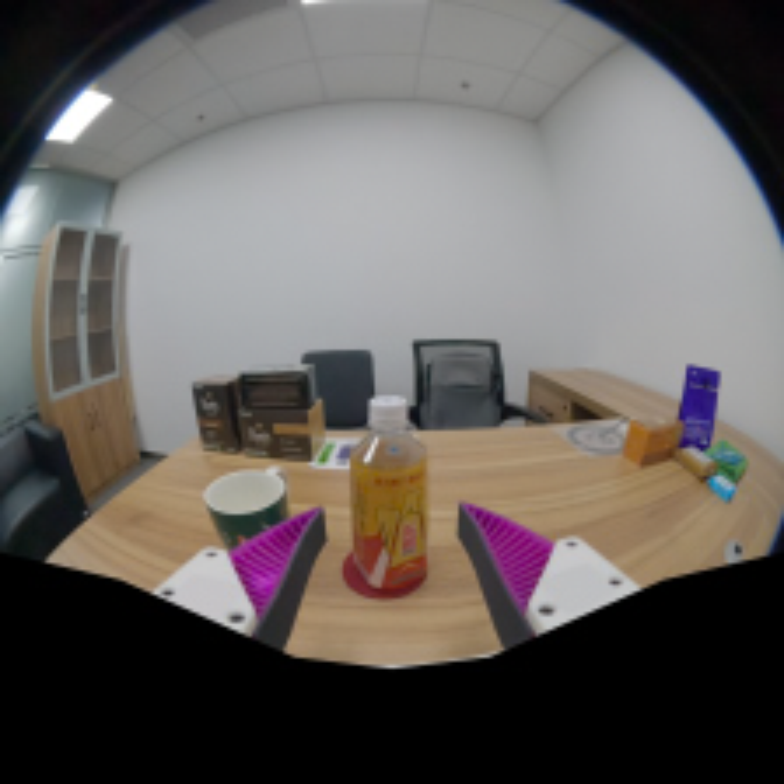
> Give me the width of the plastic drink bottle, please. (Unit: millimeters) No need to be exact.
58
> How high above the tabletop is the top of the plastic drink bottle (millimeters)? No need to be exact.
186
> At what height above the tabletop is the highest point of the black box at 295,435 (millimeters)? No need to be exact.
84
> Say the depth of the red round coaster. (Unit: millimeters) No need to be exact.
265
